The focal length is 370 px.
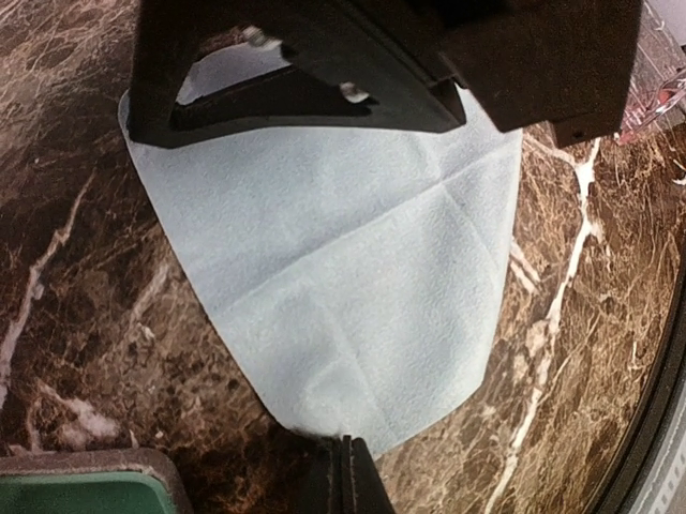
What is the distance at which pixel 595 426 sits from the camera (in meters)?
0.128

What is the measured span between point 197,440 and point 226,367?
2.3 cm

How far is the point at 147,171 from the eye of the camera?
0.093 meters

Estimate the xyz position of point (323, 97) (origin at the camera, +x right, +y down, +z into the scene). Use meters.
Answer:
(-0.002, -0.035, 0.076)

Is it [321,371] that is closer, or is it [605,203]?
[321,371]

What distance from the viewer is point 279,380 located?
95 mm

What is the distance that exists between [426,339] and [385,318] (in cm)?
1.5

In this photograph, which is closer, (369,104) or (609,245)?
(369,104)

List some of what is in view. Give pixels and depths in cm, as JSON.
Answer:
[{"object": "cloth", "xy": [343, 257], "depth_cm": 10.4}]

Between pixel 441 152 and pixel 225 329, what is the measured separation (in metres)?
0.089

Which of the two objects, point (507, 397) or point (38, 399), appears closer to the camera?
point (38, 399)

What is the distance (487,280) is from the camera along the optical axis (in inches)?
4.62

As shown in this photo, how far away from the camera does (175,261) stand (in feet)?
0.304

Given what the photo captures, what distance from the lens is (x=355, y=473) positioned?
2.86 inches

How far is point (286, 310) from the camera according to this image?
0.323 ft

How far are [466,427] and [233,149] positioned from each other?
11.5cm

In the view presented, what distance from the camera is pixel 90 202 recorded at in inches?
3.44

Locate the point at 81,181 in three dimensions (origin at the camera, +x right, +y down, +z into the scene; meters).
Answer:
(-0.072, -0.022, 0.087)
